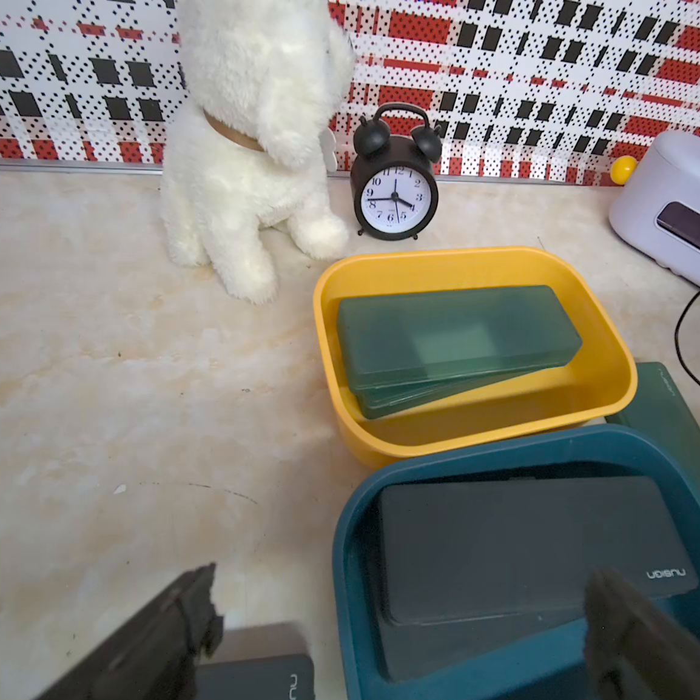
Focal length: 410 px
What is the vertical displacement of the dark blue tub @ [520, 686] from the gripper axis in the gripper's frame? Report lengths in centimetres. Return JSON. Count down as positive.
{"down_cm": 18.9}
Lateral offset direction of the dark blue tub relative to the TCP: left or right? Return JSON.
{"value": "right"}
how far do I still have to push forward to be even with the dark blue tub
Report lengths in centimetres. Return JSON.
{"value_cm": 7.5}
